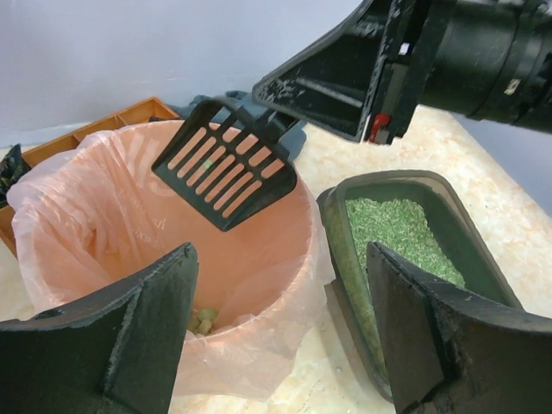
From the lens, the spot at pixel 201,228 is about 41.6 cm away.
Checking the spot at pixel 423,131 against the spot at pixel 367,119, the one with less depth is the spot at pixel 367,119.
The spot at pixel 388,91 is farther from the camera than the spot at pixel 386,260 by 6.1 cm.
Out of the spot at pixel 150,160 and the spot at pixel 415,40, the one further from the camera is the spot at pixel 150,160.
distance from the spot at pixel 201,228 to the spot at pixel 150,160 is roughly 10.4 cm
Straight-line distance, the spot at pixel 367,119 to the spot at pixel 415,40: 4.6 cm.
